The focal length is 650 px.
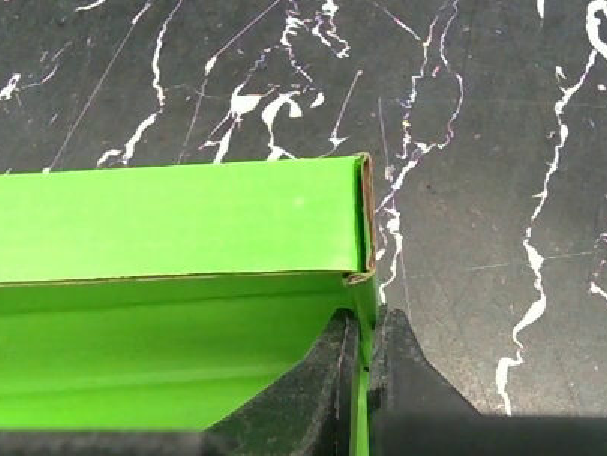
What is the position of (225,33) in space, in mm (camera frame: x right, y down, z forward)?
(-26, -66, 231)

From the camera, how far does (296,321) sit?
7.13 inches

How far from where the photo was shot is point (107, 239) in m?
0.119

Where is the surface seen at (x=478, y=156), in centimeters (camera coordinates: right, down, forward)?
(5.6, -2.3, 20.3)

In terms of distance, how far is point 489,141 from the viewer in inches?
8.02

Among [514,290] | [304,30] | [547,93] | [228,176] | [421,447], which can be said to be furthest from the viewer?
[304,30]

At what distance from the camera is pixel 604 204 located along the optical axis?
0.191 meters

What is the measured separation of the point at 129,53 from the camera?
233 mm

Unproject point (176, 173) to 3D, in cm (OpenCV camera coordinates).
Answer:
(-2.3, -1.0, 12.3)

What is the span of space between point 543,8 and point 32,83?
0.176 m

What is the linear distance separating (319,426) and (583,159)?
15.4cm

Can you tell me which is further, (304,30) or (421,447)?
(304,30)

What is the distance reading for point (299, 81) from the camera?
221 mm

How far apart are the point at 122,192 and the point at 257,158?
0.305 ft

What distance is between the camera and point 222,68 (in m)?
0.226

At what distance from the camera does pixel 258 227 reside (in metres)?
0.116

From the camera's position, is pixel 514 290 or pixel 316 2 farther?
pixel 316 2

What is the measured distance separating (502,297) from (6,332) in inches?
5.52

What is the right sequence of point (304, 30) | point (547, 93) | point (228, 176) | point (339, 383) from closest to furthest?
point (339, 383) → point (228, 176) → point (547, 93) → point (304, 30)

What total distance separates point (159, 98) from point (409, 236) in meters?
0.096

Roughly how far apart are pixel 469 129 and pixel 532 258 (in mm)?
47

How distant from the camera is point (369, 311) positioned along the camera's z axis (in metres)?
0.134

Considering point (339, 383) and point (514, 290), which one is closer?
point (339, 383)
